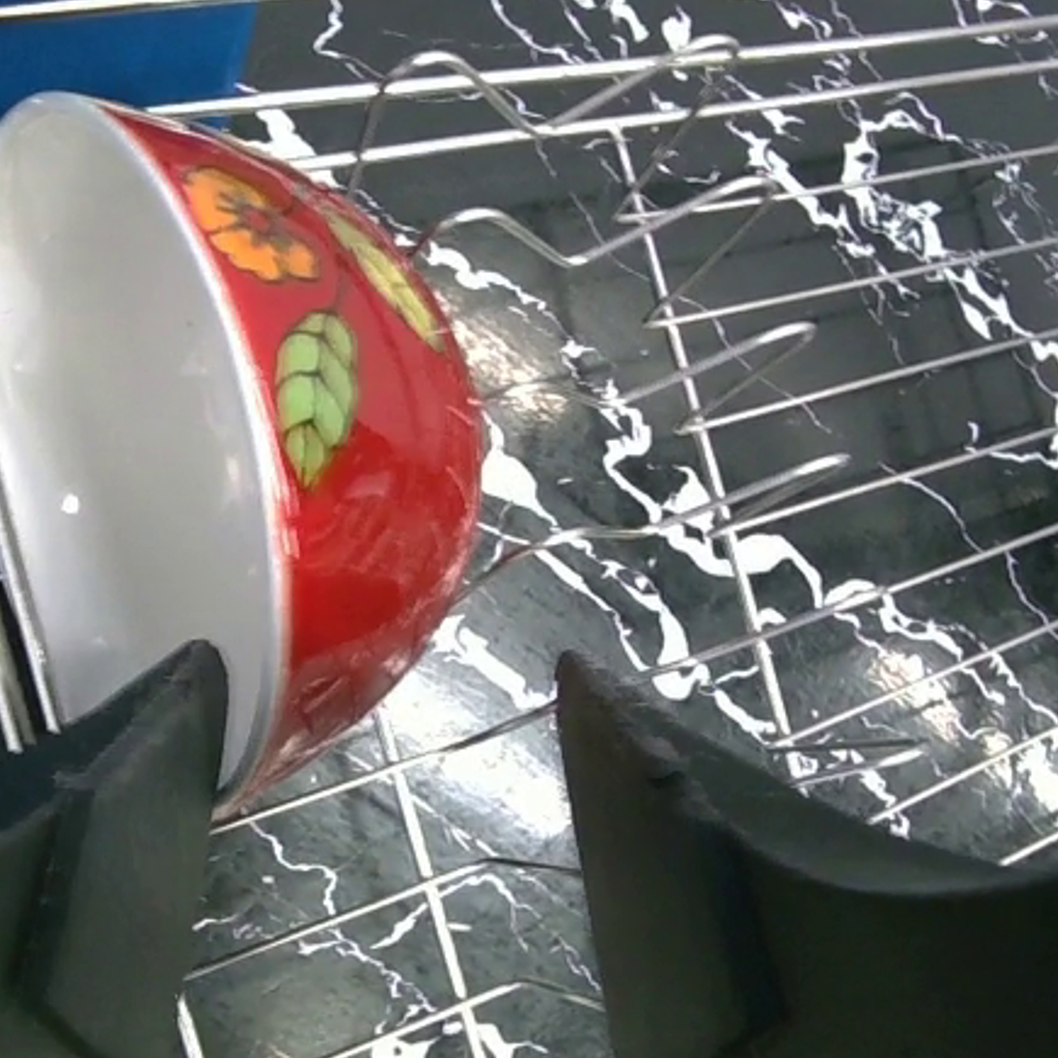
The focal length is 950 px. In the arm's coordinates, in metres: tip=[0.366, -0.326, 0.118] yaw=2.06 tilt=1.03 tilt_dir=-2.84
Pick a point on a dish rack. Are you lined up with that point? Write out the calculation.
Dish rack: pixel (618, 117)
Spot straight below the gripper: (397, 676)
Gap right in the picture ~ 0.098 m
Gap up in the picture ~ 0.171 m
Picture right, in the arm's axes = (cos(yaw), sin(yaw)) = (cos(2.06), sin(2.06)) = (-0.470, 0.883)
Picture up, in the arm's axes = (-sin(yaw), cos(yaw)) = (-0.883, -0.470)
Move = gap right * picture right + gap up * picture up = 0.098 * (-0.470, 0.883) + 0.171 * (-0.883, -0.470) = (-0.197, 0.006) m
Target = tip + move = (0.366, -0.326) + (-0.197, 0.006) = (0.169, -0.320) m
Length of the move = sqrt((-0.197)**2 + 0.006**2) = 0.197 m
Lined up (within 0.02 m)? 0.197 >= 0.02, so no
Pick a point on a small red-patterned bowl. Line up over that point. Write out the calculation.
Small red-patterned bowl: pixel (300, 465)
Spot straight below the gripper: (397, 676)
Gap right in the picture ~ -0.024 m
Gap up in the picture ~ 0.024 m
Picture right, in the arm's axes = (cos(yaw), sin(yaw)) = (cos(2.06), sin(2.06)) = (-0.470, 0.883)
Picture up, in the arm's axes = (-sin(yaw), cos(yaw)) = (-0.883, -0.470)
Move = gap right * picture right + gap up * picture up = -0.024 * (-0.470, 0.883) + 0.024 * (-0.883, -0.470) = (-0.010, -0.032) m
Target = tip + move = (0.366, -0.326) + (-0.010, -0.032) = (0.356, -0.358) m
Length of the move = sqrt((-0.010)**2 + (-0.032)**2) = 0.034 m
Lined up before moving (within 0.02 m)? 0.034 >= 0.02, so no
